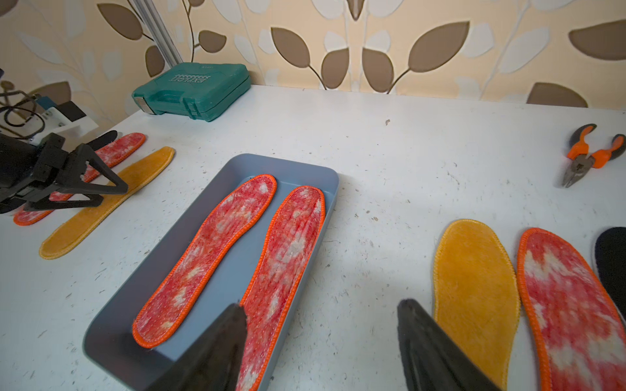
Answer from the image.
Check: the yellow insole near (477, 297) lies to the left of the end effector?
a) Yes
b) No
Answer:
b
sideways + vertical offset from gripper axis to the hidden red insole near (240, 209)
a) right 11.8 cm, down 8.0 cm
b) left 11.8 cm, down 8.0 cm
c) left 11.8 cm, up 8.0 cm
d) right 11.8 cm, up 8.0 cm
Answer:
b
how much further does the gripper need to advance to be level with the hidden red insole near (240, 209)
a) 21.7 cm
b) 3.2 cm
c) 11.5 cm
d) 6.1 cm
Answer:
a
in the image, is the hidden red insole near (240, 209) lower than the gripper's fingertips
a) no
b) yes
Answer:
a
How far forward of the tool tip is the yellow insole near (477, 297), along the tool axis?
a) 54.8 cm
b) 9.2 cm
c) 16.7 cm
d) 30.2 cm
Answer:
b
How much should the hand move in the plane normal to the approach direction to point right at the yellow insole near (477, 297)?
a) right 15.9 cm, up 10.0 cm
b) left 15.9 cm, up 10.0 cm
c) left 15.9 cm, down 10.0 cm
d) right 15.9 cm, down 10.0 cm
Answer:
d
